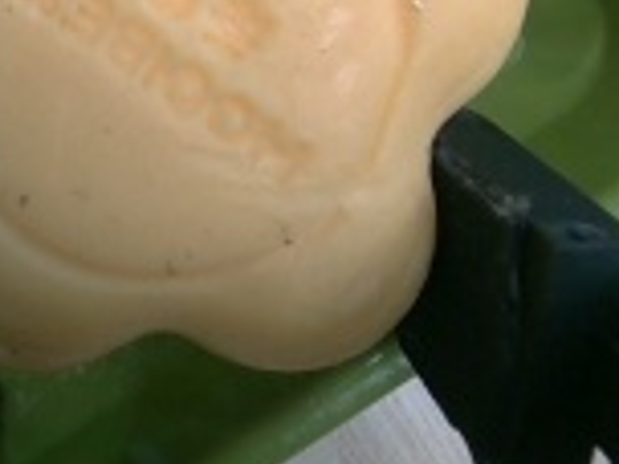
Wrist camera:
farther from lens, the surface at (x=608, y=71) or the surface at (x=425, y=250):
the surface at (x=608, y=71)
the surface at (x=437, y=67) camera depth:
7.3 cm
the surface at (x=307, y=63) camera distance:
6.5 cm
the surface at (x=217, y=30) distance to camera:
6.3 cm
range to the surface at (x=132, y=140):
6.4 cm
